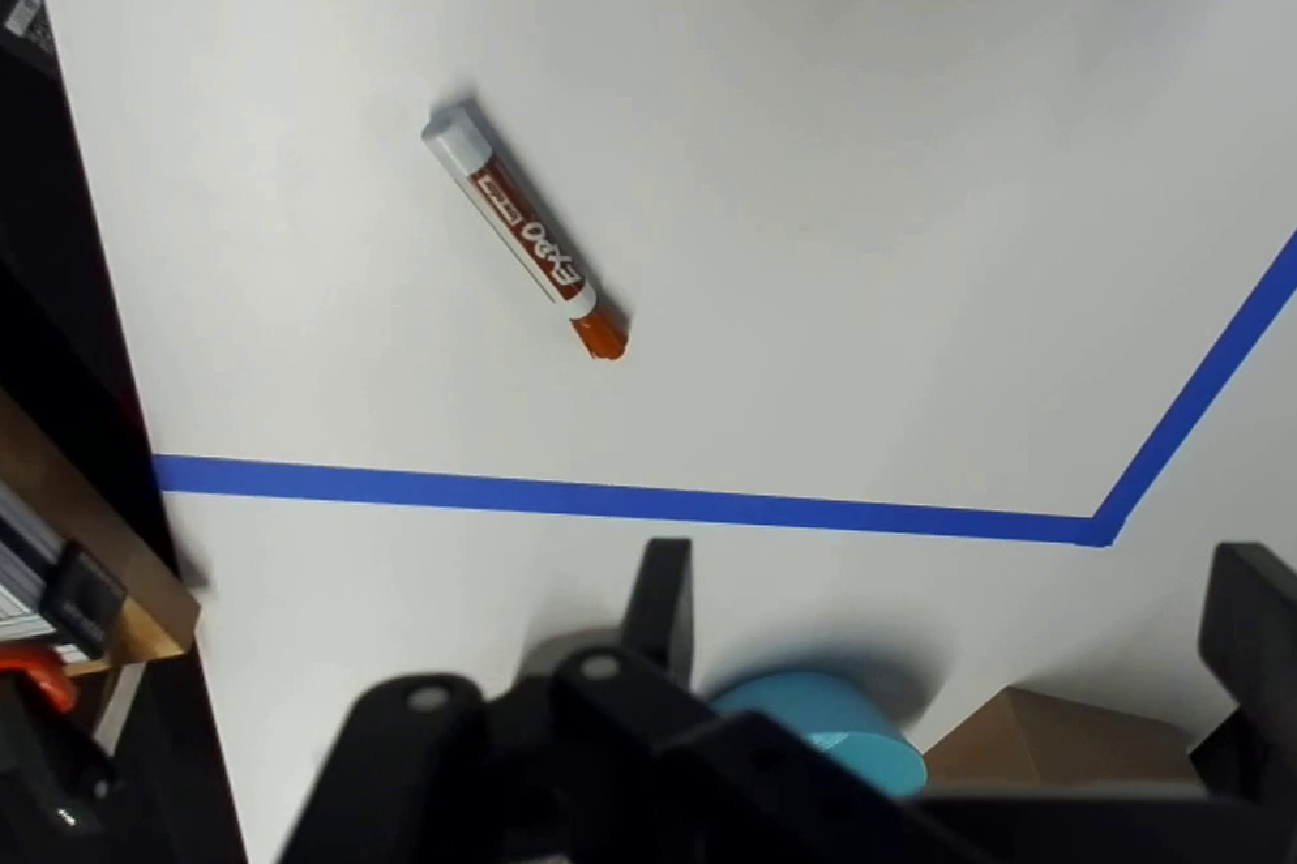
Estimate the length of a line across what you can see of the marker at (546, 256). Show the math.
True size ≈ 12.4 cm
Opposite edges: (435, 113), (622, 353)
Size in pixels = √((622 - 435)² + (353 - 113)²) = 304 px
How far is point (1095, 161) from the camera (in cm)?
40.7
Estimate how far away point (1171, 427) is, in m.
0.539
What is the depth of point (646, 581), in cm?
14.0
